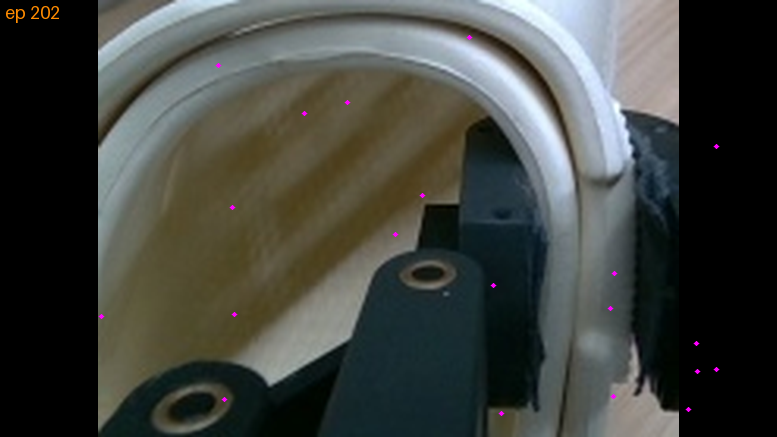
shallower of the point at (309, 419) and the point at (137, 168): the point at (309, 419)
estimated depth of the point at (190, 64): 91 mm
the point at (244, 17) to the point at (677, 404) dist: 72 mm
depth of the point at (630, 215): 88 mm
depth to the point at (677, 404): 83 mm
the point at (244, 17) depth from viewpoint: 87 mm
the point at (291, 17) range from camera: 87 mm
